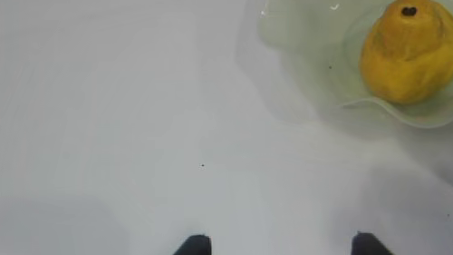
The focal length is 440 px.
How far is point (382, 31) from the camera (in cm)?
29.3
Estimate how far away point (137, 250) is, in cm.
32.1
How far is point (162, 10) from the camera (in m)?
0.440
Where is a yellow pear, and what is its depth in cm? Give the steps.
Pixel: (414, 47)
Edges: (374, 23), (449, 81)
Span in pixels = √((449 − 374)² + (81 − 23)²) = 95 px
Physical span ≈ 6.7 cm
Distance from the camera = focal length × physical span / span in pixels = 440 × 6.7 / 95 = 31.0 cm
